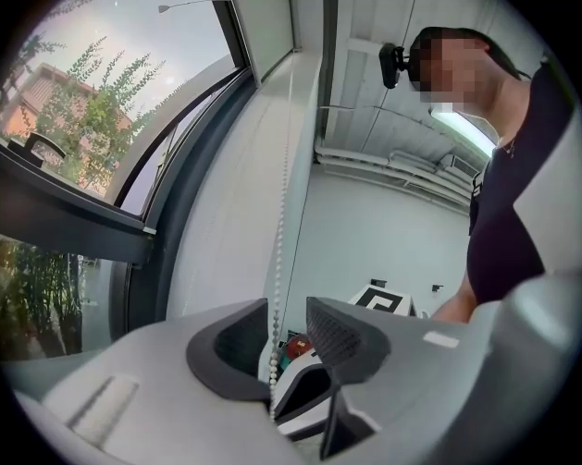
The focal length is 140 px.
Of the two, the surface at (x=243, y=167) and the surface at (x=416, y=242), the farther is the surface at (x=416, y=242).
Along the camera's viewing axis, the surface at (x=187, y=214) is 0.29m out.
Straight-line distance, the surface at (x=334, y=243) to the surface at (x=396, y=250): 0.92m.
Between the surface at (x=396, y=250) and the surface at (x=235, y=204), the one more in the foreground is the surface at (x=235, y=204).
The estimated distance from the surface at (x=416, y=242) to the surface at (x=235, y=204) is 2.45m.
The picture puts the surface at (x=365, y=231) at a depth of 1.75m.
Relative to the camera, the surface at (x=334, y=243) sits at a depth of 1.71m.
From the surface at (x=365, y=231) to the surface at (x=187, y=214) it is 1.92m.
